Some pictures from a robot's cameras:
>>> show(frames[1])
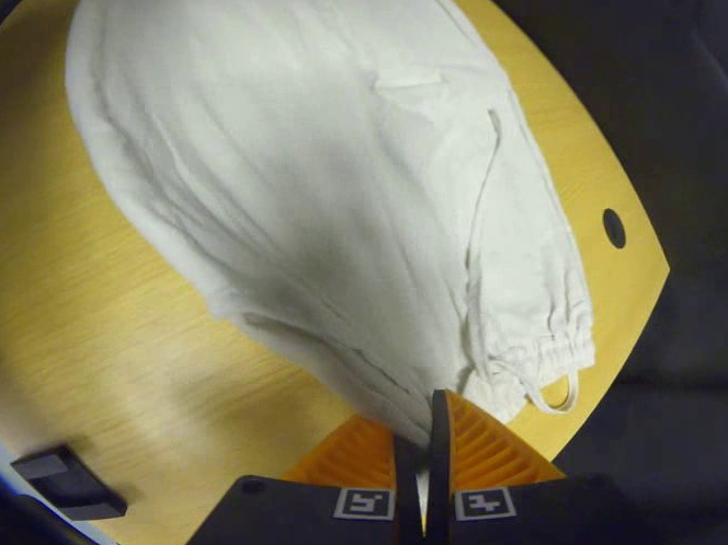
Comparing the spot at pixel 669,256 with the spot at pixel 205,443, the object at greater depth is the spot at pixel 669,256.
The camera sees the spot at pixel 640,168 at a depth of 34.5 centimetres.
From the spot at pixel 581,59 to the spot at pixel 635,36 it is 10.1 centimetres.
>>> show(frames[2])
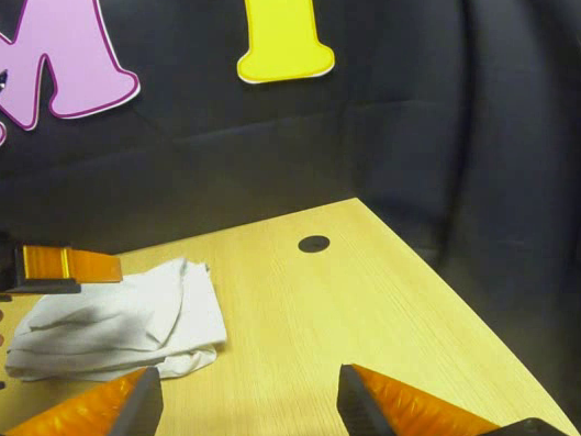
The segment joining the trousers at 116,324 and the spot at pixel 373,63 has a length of 61.2 centimetres.
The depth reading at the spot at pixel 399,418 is 9.8 centimetres.
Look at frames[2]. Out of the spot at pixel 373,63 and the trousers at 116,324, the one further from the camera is the spot at pixel 373,63.
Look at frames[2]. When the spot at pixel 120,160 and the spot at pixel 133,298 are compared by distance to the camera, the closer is the spot at pixel 133,298.
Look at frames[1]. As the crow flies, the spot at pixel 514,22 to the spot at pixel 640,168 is 30.9 centimetres.
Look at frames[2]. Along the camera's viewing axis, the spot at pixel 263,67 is 49.7 centimetres out.
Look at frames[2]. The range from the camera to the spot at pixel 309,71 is 52.1 centimetres.
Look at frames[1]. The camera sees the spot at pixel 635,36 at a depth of 21.7 centimetres.
